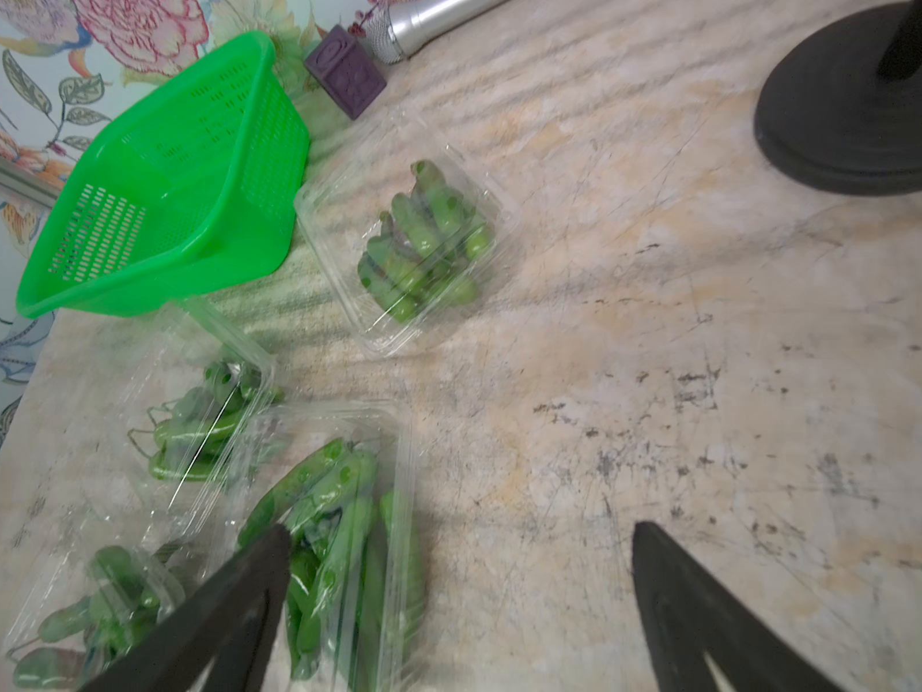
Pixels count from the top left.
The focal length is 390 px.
| gripper line-up move for the black stand seen at (893, 102) (centimeters; count right and down as positive) | (23.6, -9.8) |
| planar gripper move to the small green pepper seen at (48, 669) (centimeters; count right and down as positive) | (-29.5, 23.7) |
| the container seen at (439, 272) left-right relation to gripper | left |
